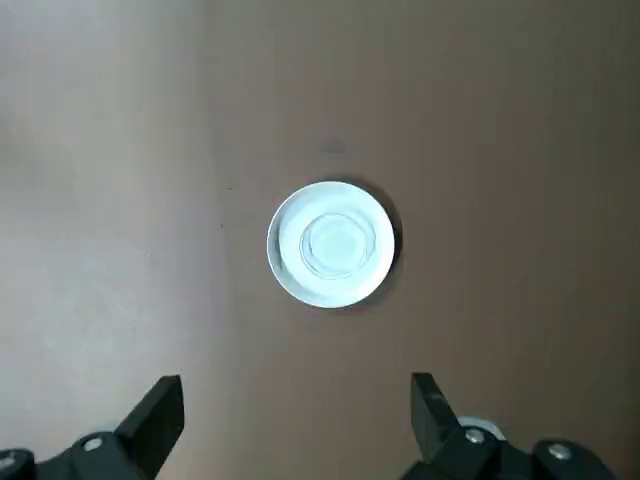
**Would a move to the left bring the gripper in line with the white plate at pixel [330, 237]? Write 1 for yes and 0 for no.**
0

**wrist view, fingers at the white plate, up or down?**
up

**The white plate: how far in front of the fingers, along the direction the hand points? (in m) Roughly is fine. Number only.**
0.42

